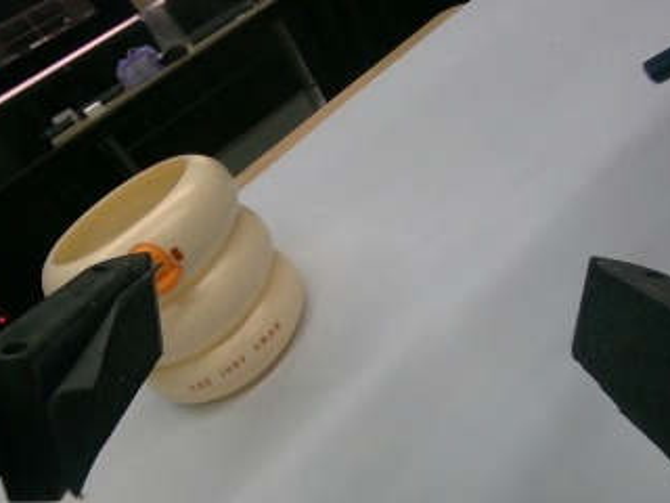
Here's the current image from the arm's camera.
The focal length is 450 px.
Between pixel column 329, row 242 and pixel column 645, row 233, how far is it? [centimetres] Pixel column 329, row 242 lies at a distance from pixel column 645, row 233 of about 16.8cm.
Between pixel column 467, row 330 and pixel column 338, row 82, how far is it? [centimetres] Pixel column 467, row 330 lies at a distance from pixel column 338, row 82 of about 211.8cm.
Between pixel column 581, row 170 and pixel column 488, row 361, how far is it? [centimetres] Pixel column 581, row 170 lies at a distance from pixel column 488, row 361 of about 12.3cm.
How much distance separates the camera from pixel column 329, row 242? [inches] Along the camera's viewing axis, pixel column 329, row 242 is 11.6in out.
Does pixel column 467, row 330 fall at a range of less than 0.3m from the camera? yes
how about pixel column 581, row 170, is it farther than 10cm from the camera yes
